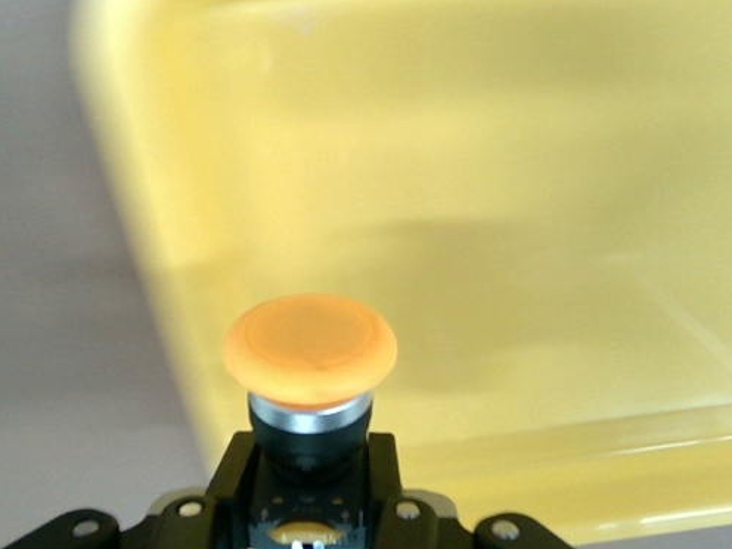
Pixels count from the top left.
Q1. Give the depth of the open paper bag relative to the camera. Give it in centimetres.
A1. Not in the image.

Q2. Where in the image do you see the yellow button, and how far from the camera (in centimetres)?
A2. (310, 349), 12.8 cm

